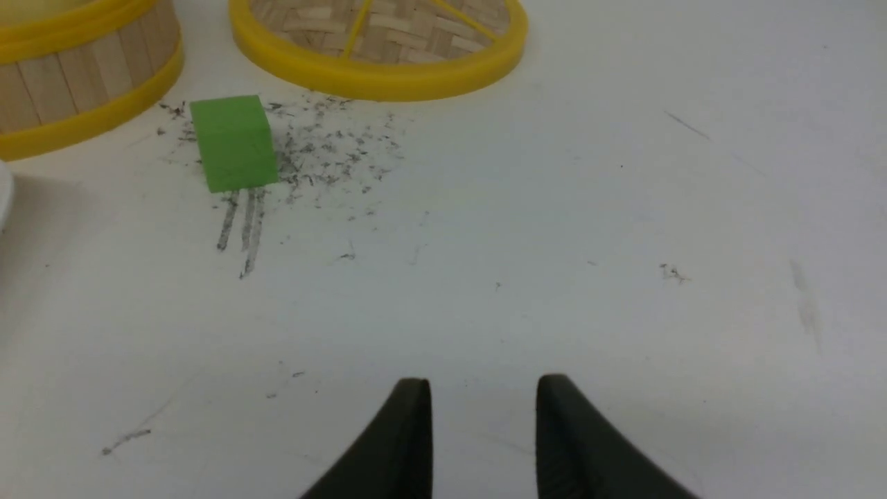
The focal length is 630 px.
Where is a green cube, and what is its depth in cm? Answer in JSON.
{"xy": [233, 143], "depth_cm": 29.9}
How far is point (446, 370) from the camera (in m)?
0.244
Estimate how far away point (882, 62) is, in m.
0.471
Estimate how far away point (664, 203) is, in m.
0.329
